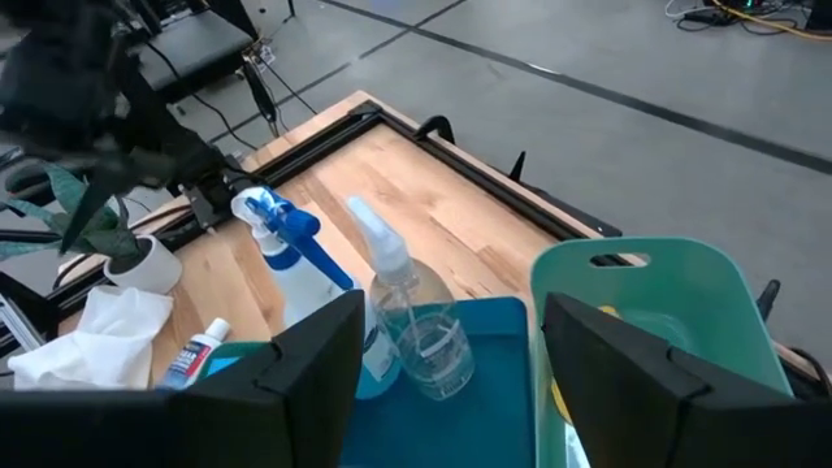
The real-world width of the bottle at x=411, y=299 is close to 6.9 centimetres.
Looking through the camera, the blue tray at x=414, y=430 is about 47.8 centimetres away.
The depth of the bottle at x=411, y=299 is 37.9 centimetres.
